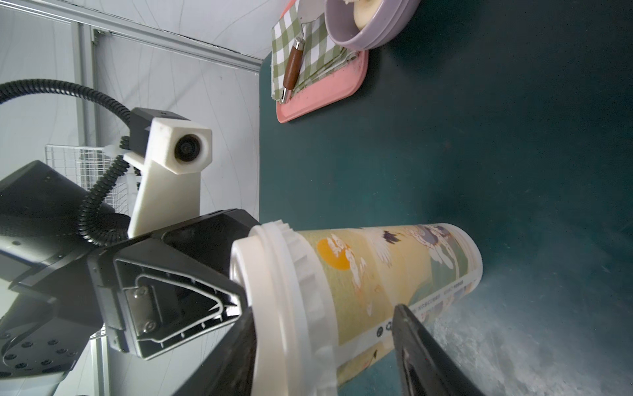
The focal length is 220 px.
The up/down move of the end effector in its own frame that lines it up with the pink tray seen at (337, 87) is 3in up.
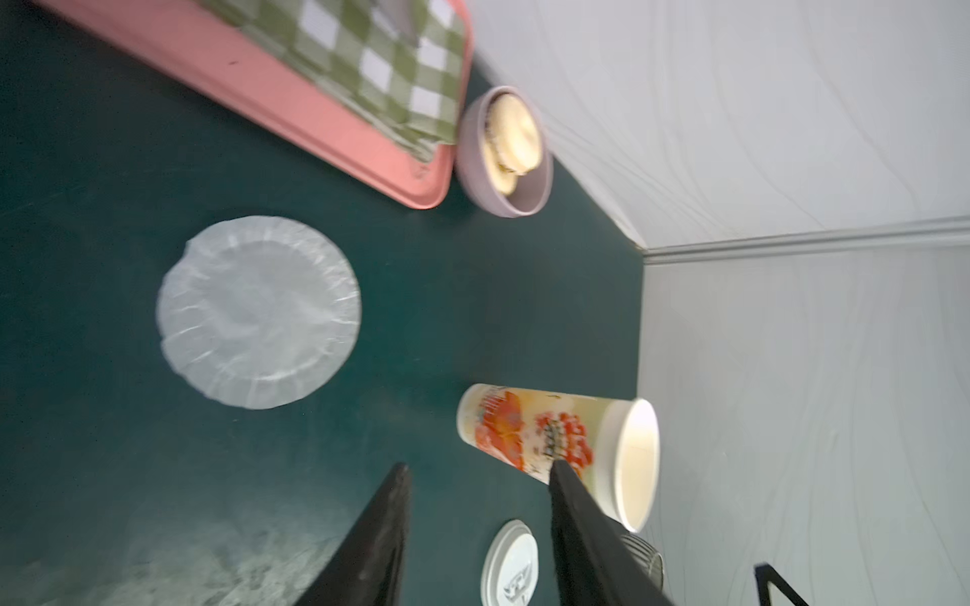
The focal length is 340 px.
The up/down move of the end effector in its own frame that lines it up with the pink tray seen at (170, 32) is 5in up.
